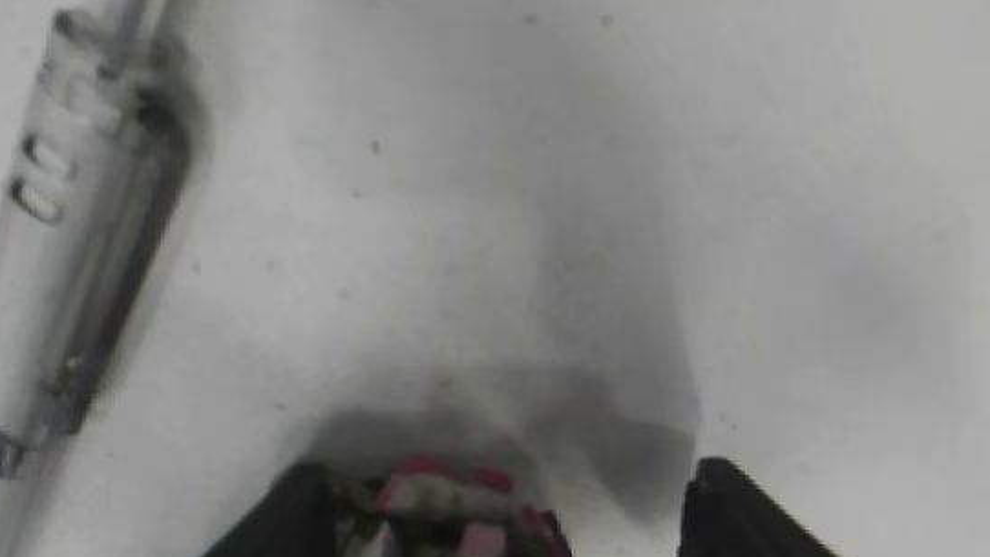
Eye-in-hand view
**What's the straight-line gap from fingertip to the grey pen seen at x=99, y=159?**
About 64 mm.

